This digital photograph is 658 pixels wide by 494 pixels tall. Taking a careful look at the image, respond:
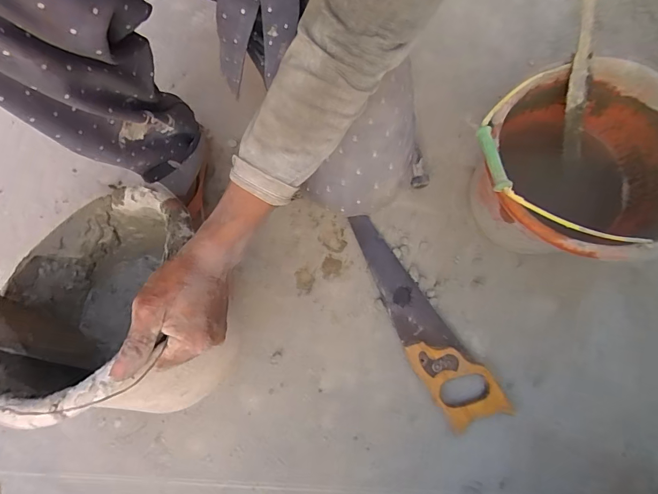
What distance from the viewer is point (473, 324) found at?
635 mm

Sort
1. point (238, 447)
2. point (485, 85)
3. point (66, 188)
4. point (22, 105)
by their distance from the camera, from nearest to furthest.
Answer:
point (22, 105) → point (238, 447) → point (66, 188) → point (485, 85)

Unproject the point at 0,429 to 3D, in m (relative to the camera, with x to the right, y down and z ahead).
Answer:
(-0.500, 0.278, 0.557)

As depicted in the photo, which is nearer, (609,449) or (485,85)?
(609,449)

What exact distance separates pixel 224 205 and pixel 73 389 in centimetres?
20.2

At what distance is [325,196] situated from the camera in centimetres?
42.1

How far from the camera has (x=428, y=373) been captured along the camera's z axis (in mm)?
594

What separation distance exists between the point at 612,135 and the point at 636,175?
6.8 centimetres

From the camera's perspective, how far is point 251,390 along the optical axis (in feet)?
1.949

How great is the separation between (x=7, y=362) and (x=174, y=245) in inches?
9.36

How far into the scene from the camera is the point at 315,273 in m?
0.636

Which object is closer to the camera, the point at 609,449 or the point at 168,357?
the point at 168,357

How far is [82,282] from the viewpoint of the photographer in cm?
52.4

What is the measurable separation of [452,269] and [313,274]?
0.235 meters

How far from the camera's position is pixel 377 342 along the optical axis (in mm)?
613

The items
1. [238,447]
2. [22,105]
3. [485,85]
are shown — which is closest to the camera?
[22,105]

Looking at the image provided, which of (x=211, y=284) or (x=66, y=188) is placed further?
(x=66, y=188)

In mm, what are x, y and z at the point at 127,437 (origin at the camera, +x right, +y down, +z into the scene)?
(-306, 288, 564)

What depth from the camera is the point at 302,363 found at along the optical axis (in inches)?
23.80

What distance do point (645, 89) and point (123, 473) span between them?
910 millimetres

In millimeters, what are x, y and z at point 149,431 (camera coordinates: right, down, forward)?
(-274, 279, 567)

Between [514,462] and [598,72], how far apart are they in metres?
0.567

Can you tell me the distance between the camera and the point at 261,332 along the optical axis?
0.617 m
